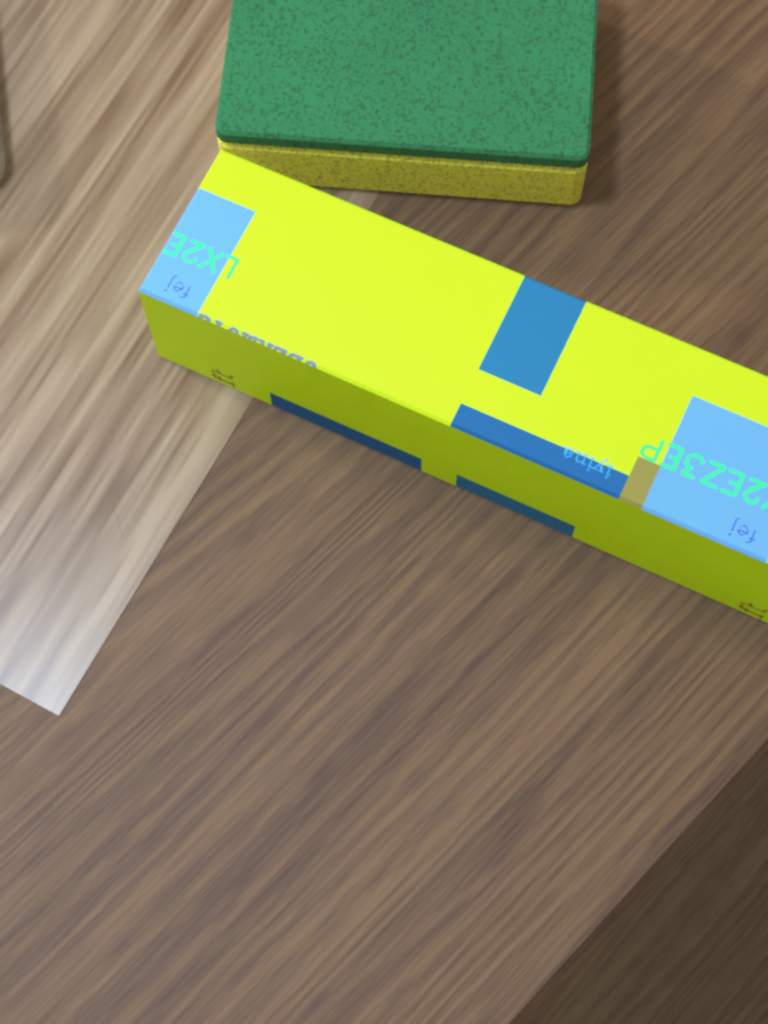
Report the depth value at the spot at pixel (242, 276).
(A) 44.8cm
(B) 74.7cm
A
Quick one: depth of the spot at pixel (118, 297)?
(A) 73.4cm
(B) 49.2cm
B
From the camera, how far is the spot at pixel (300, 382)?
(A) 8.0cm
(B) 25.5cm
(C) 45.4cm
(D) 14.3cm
C
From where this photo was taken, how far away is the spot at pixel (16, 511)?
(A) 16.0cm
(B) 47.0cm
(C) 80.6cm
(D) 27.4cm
B
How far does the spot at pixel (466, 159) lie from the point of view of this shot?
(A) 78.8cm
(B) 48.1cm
B
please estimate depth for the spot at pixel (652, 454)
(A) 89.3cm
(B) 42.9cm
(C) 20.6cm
B
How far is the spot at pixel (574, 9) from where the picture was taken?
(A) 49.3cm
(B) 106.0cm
A
